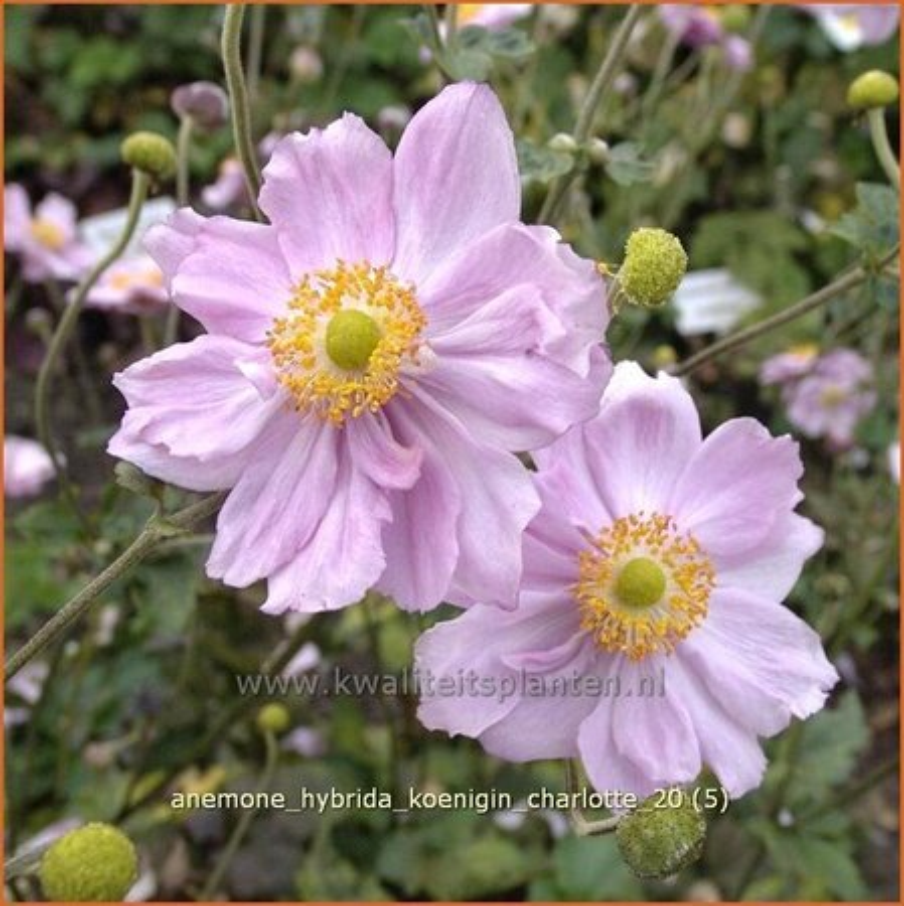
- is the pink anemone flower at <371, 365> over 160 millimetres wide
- Nope.
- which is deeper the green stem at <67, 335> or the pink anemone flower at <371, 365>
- The green stem.
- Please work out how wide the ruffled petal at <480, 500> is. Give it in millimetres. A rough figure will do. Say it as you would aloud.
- Twenty-two millimetres.
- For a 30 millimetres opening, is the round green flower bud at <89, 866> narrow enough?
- Yep.
